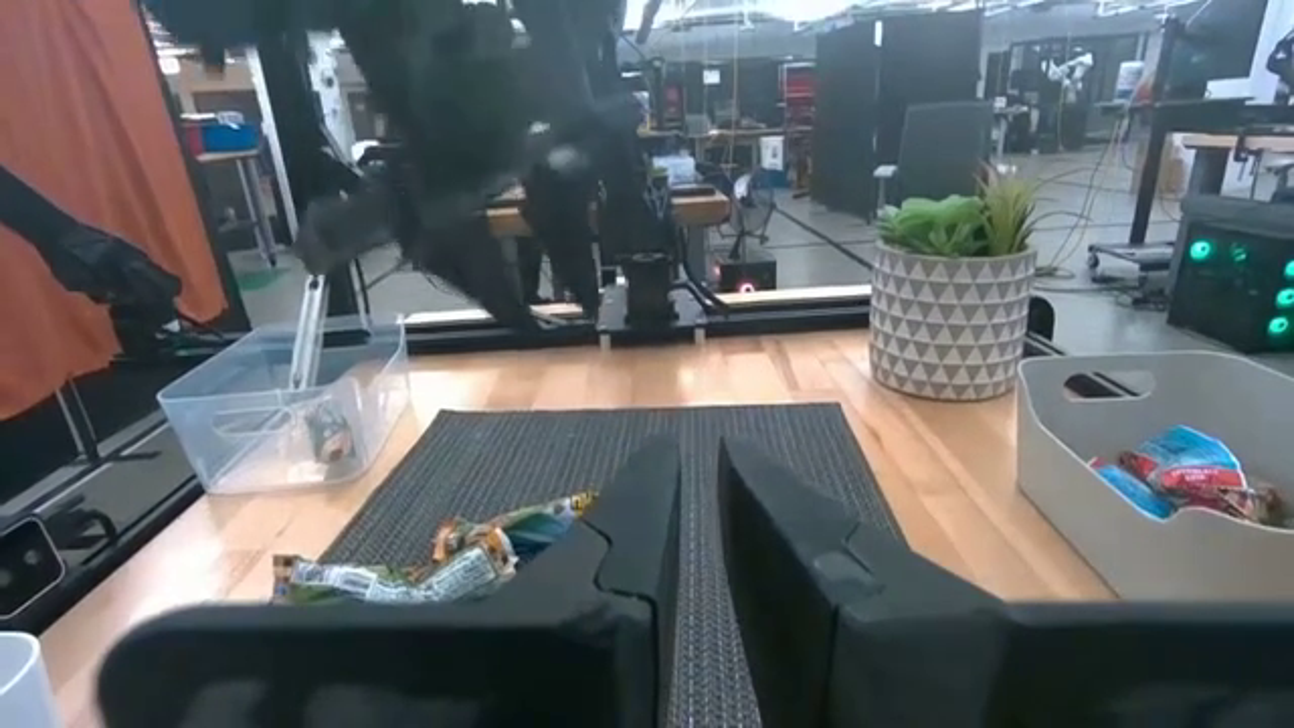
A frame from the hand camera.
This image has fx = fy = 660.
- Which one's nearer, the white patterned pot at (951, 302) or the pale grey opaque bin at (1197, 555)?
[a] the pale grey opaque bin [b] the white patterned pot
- [a] the pale grey opaque bin
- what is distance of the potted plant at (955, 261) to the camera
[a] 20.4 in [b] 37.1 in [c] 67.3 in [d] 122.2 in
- [a] 20.4 in
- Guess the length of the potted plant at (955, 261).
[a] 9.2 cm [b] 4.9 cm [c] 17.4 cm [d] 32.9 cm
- [c] 17.4 cm
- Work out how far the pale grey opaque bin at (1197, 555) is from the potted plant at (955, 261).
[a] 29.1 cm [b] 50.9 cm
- [a] 29.1 cm
